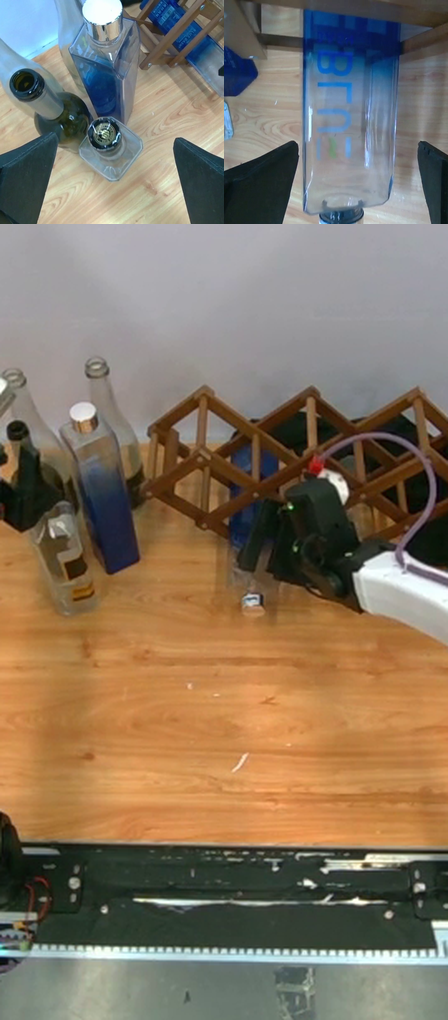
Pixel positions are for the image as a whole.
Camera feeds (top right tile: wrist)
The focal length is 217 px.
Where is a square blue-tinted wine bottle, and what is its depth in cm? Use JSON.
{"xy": [349, 125], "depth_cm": 13.0}
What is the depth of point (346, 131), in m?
0.130
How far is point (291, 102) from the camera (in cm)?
27.3
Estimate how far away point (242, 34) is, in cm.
11.4
